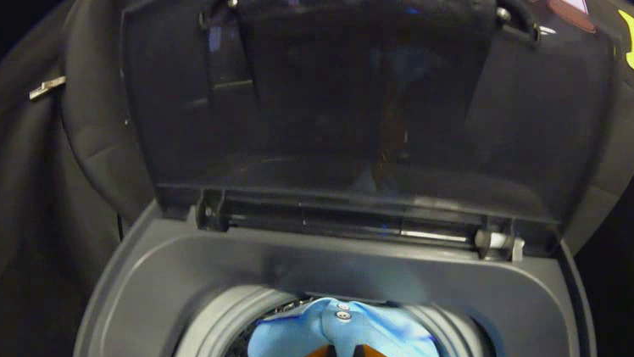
Range to the drum at <207, 343>?
A) 12.2 centimetres
B) 18.2 centimetres
C) 8.2 centimetres
Answer: B)
Range to the spot at pixel <543, 89>?
A) 3.8 centimetres
B) 12.5 centimetres
C) 2.1 centimetres
D) 6.9 centimetres
Answer: B)
Range to the spot at pixel <336, 169>?
A) 40.6 centimetres
B) 8.8 centimetres
C) 18.9 centimetres
D) 86.8 centimetres
Answer: C)
Range to the spot at pixel <295, 327>?
A) 41.5 centimetres
B) 69.8 centimetres
C) 14.6 centimetres
D) 24.6 centimetres
Answer: C)
